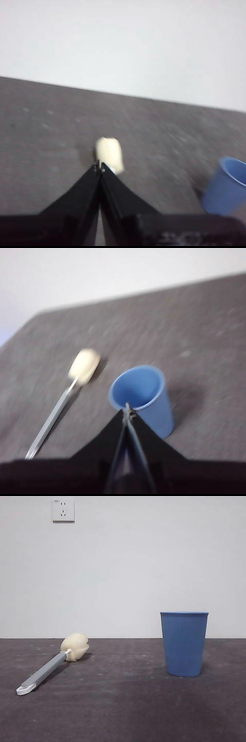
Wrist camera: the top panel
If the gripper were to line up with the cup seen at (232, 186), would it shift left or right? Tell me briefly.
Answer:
right
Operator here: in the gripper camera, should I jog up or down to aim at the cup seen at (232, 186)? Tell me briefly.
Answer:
Down, in its own frame.
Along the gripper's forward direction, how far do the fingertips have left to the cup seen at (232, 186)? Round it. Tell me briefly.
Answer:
24 centimeters.
